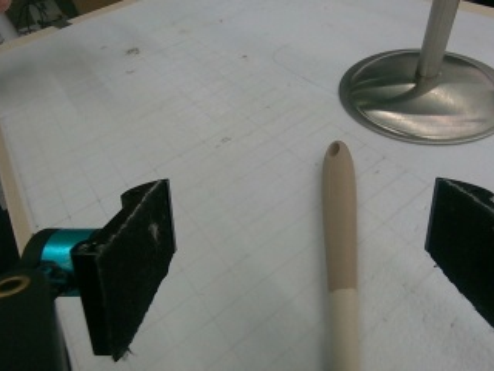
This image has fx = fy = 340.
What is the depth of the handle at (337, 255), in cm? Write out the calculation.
Physical size ≈ 1.7 cm
Edges: (327, 256), (356, 255)
Size in the image = √((356 − 327)² + (256 − 255)²) = 29 px
Depth = focal length × physical size / size in the image = 340 × 1.7 / 29 = 19.9 cm
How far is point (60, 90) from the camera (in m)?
0.386
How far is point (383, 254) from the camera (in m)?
0.201
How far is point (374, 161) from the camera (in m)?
0.252
